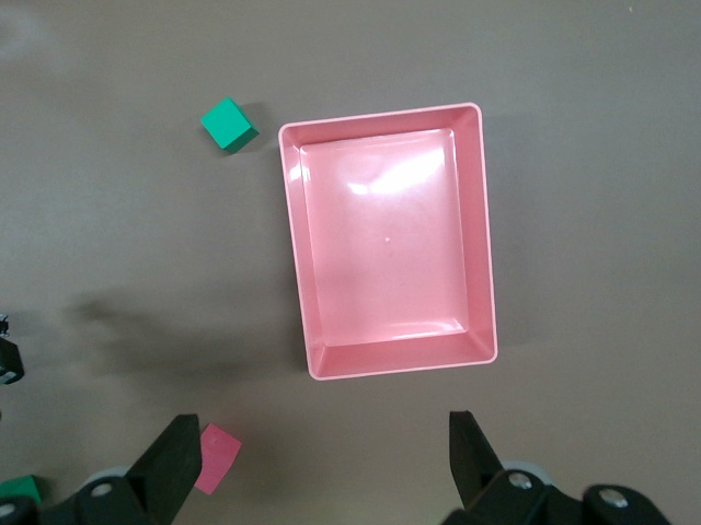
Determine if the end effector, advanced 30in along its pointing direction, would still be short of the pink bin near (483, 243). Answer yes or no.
no
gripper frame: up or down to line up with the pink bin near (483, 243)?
up
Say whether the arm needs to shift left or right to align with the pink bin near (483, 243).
right
